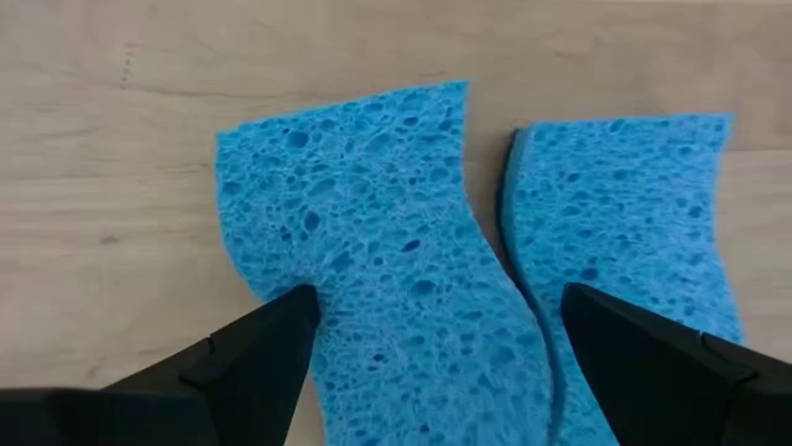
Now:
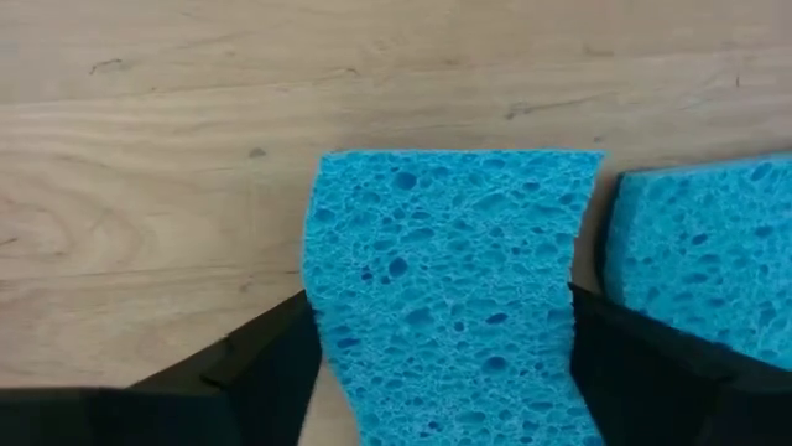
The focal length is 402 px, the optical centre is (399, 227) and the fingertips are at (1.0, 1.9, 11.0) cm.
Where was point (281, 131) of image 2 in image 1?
[135, 221]
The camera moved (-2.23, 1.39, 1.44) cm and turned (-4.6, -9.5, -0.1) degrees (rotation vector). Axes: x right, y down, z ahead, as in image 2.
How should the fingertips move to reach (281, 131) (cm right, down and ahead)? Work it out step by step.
Same point in image 1: (135, 221)
Lens distortion: small
Without the rotation = (135, 221) rotated by (4.6, 9.5, 0.1) degrees = (221, 190)
Shift in x = 221 − 281 = -60 px
Pixels from centre = 221 − 399 = -178 px
Depth = (focal length × move right − pixels from centre × move ahead) / shift = (402 × (-2.23) − (-178) × 1.44) / (-60) = (-896.46 − (-256.32)) / (-60) = -640.14 / (-60) = 10.7 cm
Right of the camera = (x − centre x) × depth / focal length = (281 − 399) × 10.7 / 402 = -3.1 cm
Down from the camera = (y − centre y) × depth / focal length = (131 − 227) × 10.7 / 402 = -2.6 cm
From the fingertips = (right, down, depth) − fingertips = (-3.1, -2.6, 10.7) − (1.0, 1.9, 11.0) = (-4.1, -4.5, -0.3) cm
Between the fingers? no
